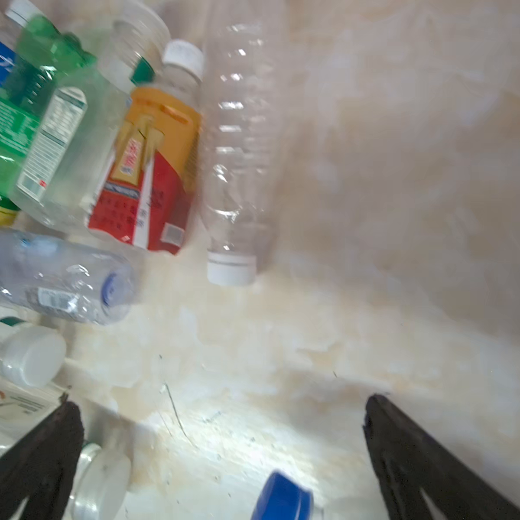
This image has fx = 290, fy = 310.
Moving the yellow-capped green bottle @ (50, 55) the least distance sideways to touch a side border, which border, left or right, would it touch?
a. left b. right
a
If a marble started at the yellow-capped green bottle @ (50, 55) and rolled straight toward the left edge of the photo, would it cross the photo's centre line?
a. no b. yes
a
